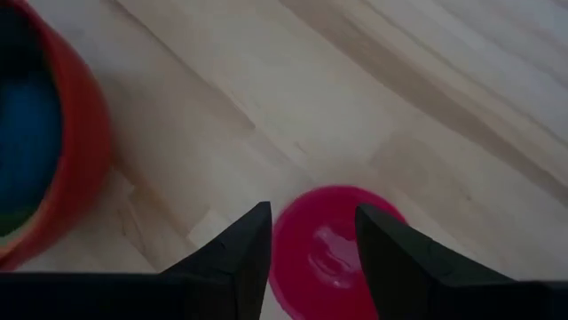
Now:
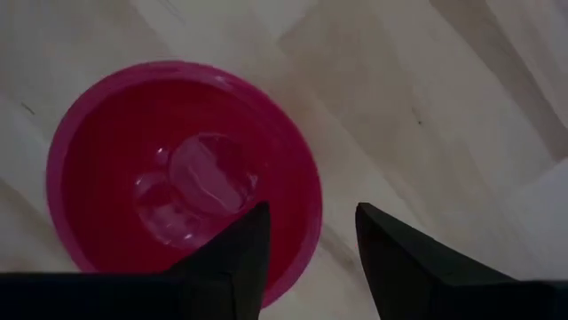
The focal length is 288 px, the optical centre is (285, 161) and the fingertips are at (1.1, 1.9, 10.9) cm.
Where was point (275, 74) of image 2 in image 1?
[370, 179]
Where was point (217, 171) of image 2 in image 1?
[348, 241]
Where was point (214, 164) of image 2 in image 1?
[344, 238]
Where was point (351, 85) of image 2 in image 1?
[417, 181]
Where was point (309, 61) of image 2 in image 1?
[389, 170]
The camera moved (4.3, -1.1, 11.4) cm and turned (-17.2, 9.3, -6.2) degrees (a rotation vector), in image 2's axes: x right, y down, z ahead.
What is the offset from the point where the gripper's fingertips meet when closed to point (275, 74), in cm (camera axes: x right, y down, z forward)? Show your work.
Same point in image 1: (370, 179)
Lens distortion: small
With the camera's turn undone = (370, 179) rotated by (17.2, -9.3, 6.2) degrees = (324, 99)
Disparity in x = 324 - 275 = 49 px
Pixels from centre = 324 - 285 = 39 px
Depth = (focal length × move right - pixels from centre × move ahead) / disparity = (288 × 4.3 - 39 × 11.4) / 49 = (1238.4 - 444.6) / 49 = 793.8 / 49 = 16.2 cm
Right of the camera = (x - centre x) × depth / focal length = (275 - 285) × 16.2 / 288 = -0.6 cm
Down from the camera = (y - centre y) × depth / focal length = (74 - 161) × 16.2 / 288 = -4.9 cm
Offset = (right, down, depth) - fingertips = (-0.6, -4.9, 16.2) - (1.1, 1.9, 10.9) = (-1.7, -6.8, 5.3) cm
Is that point where the fingertips would close? no
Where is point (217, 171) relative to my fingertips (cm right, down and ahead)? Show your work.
Same point in image 1: (348, 241)
Lens distortion: small
With the camera's turn undone = (348, 241) rotated by (17.2, -9.3, 6.2) degrees = (295, 155)
Disparity in x = 295 - 217 = 78 px
Pixels from centre = 295 - 285 = 10 px
Depth = (focal length × move right - pixels from centre × move ahead) / disparity = (288 × 4.3 - 10 × 11.4) / 78 = (1238.4 - 114) / 78 = 1124.4 / 78 = 14.4 cm
Right of the camera = (x - centre x) × depth / focal length = (217 - 285) × 14.4 / 288 = -3.4 cm
Down from the camera = (y - centre y) × depth / focal length = (171 - 161) × 14.4 / 288 = 0.5 cm
Offset = (right, down, depth) - fingertips = (-3.4, 0.5, 14.4) - (1.1, 1.9, 10.9) = (-4.5, -1.4, 3.5) cm
Is that point where the fingertips would close? no
